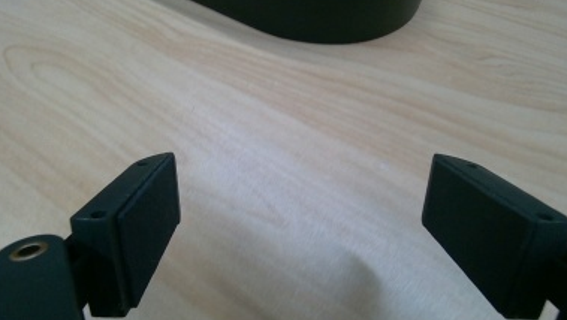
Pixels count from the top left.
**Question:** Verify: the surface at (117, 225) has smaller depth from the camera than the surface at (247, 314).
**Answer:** Yes.

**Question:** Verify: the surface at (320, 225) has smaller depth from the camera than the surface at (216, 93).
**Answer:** Yes.

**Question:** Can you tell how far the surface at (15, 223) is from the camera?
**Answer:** 4.6 inches.

